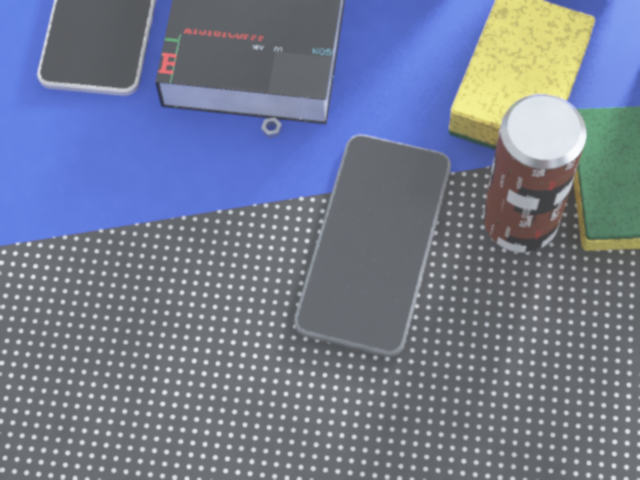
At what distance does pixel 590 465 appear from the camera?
0.918 m

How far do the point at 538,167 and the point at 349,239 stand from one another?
168 mm

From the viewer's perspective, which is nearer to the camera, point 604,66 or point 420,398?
point 420,398

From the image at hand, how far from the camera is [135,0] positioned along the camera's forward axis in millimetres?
1067

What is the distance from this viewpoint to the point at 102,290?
0.977 meters

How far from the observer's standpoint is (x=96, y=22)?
1.059 m

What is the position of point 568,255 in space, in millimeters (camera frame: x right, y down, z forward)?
(173, 11, 981)

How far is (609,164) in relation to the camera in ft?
3.224

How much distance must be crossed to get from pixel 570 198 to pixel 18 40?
0.428 metres

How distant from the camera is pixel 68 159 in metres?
1.020

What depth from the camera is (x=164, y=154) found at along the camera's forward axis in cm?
102.0

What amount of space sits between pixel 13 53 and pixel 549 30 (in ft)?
1.309

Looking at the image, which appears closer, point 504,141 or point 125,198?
point 504,141

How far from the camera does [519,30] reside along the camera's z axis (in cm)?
101.7

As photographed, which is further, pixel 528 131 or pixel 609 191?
pixel 609 191

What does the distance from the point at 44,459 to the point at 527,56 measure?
438 mm

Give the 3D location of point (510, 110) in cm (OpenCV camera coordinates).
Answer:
(11.9, -8.1, 87.8)
